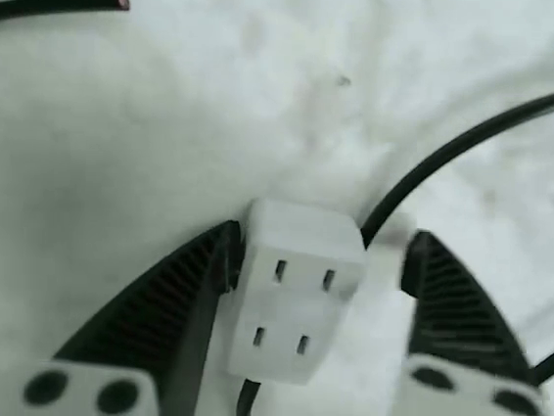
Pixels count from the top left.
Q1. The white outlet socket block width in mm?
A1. Approximately 32 millimetres.

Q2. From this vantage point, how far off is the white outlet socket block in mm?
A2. Approximately 126 millimetres.

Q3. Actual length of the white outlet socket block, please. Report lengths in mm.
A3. Best guess, 57 millimetres.

